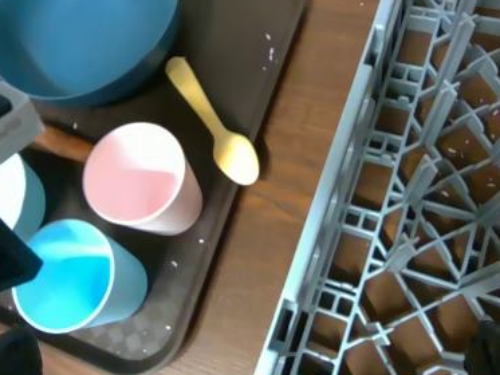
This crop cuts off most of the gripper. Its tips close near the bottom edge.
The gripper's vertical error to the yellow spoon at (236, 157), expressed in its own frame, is 2 in down.
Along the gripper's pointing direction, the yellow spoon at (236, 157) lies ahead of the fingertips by 11 in.
